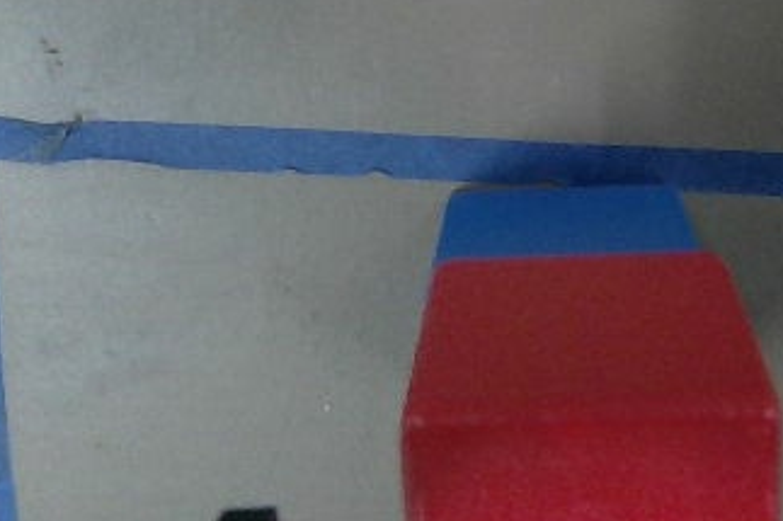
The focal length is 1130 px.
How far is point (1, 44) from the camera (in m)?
0.228
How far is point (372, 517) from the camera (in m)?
0.261
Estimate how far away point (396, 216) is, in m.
0.239
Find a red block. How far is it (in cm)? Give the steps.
Pixel: (590, 410)
Opposite edges: (406, 477), (776, 477)
Apparent span = 776 − 406 = 370 px
Physical span ≈ 4.8 cm
Depth = focal length × physical span ÷ apparent span = 1130 × 4.8 ÷ 370 = 14.7 cm
